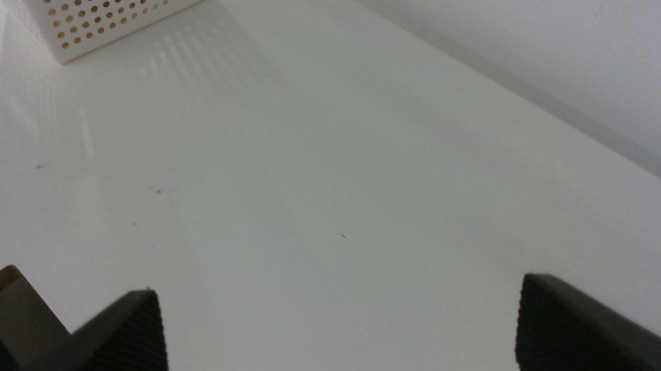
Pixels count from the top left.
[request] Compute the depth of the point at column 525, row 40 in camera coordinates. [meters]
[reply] Along the camera's viewing axis, the point at column 525, row 40 is 0.702 meters out.
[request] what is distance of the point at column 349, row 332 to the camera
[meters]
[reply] The point at column 349, row 332 appears at a camera distance of 0.464 meters.
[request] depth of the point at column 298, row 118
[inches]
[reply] Relative to the camera, the point at column 298, row 118 sits at a depth of 23.8 inches.
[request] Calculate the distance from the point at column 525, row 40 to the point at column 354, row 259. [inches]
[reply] Taking depth into account, the point at column 525, row 40 and the point at column 354, row 259 are 15.5 inches apart.
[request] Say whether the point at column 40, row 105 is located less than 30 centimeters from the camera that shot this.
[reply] Nope
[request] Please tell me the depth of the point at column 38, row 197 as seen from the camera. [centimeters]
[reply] The point at column 38, row 197 appears at a camera distance of 52.0 centimeters.
